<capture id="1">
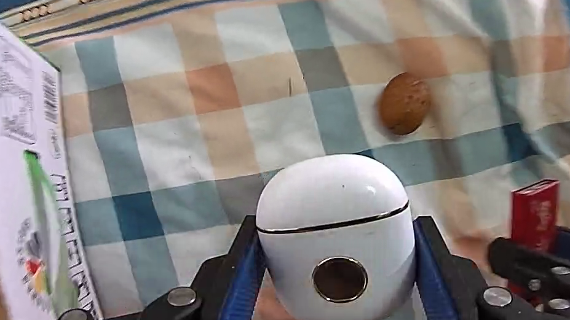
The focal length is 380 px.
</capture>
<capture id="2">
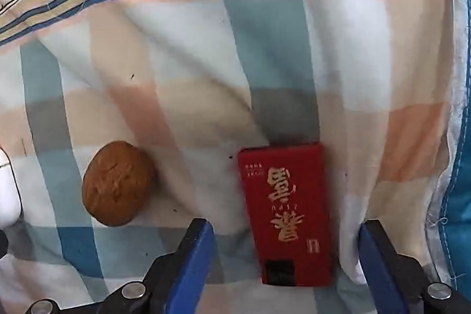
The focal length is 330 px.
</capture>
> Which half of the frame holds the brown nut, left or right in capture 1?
right
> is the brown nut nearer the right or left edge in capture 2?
left
